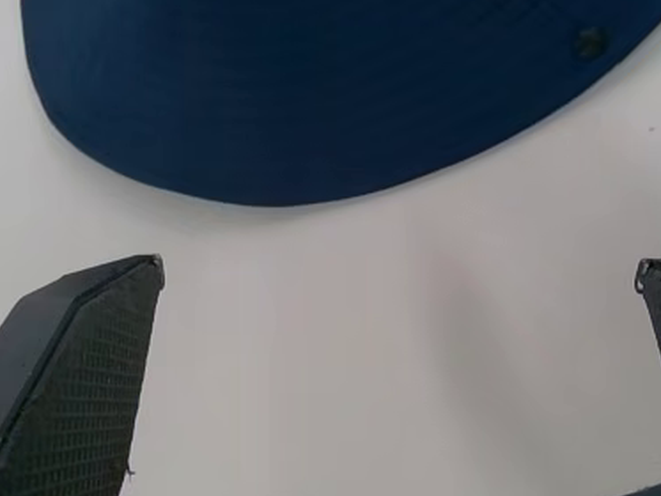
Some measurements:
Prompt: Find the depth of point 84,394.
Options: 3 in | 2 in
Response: 3 in

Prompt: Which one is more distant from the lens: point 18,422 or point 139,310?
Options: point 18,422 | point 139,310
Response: point 139,310

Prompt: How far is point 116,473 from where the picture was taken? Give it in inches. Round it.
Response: 3 in

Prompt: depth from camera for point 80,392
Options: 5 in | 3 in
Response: 3 in

